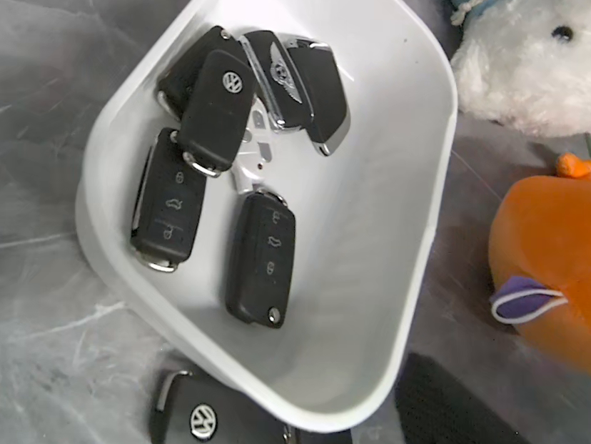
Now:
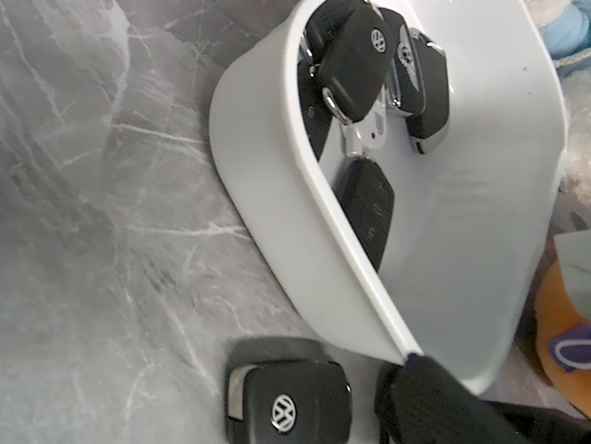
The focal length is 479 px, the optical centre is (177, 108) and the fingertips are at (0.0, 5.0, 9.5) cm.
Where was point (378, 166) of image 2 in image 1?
[273, 193]
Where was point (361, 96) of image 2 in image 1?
[224, 148]
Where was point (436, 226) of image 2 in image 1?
[350, 224]
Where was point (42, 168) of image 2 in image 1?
out of view
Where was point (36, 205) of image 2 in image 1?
out of view
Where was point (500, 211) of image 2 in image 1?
[398, 197]
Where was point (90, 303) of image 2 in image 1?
out of view
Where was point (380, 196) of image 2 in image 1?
[275, 228]
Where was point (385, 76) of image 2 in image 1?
[251, 112]
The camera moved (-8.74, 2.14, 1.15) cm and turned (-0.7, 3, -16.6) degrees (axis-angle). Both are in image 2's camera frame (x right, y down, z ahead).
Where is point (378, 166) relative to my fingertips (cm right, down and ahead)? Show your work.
Same point in image 1: (273, 193)
Lens distortion: small
Corrected for the turn = (273, 193) rotated by (0.7, -3, 16.6) degrees = (220, 206)
Shift in x = 220 - 378 = -158 px
Pixels from centre = 220 - 177 = 43 px
Depth = (focal length × move right - pixels from centre × move ahead) / shift = (479 × (-8.74) - 43 × 1.15) / (-158) = (-4186.46 - 49.45) / (-158) = -4235.91 / (-158) = 26.8 cm
Right of the camera ≈ 11.3 cm
Down from the camera ≈ 3.0 cm
From the fingertips = (right, down, depth) - fingertips = (11.3, 3.0, 26.8) - (0.0, 5.0, 9.5) = (11.3, -2.0, 17.3) cm
Between the fingers? no
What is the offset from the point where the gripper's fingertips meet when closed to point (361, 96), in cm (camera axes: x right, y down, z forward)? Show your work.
Same point in image 1: (224, 148)
Lens distortion: small
Corrected for the turn = (224, 148) rotated by (0.7, -3, 16.6) degrees = (187, 150)
Shift in x = 187 - 361 = -174 px
Pixels from centre = 187 - 177 = 10 px
Depth = (focal length × move right - pixels from centre × move ahead) / shift = (479 × (-8.74) - 10 × 1.15) / (-174) = (-4186.46 - 11.5) / (-174) = -4197.96 / (-174) = 24.1 cm
Right of the camera = (x - centre x) × depth / focal length = (361 - 177) × 24.1 / 479 = 9.3 cm
Down from the camera = (y - centre y) × depth / focal length = (96 - 108) × 24.1 / 479 = -0.6 cm
From the fingertips = (right, down, depth) - fingertips = (9.3, -0.6, 24.1) - (0.0, 5.0, 9.5) = (9.3, -5.6, 14.6) cm
Between the fingers? no
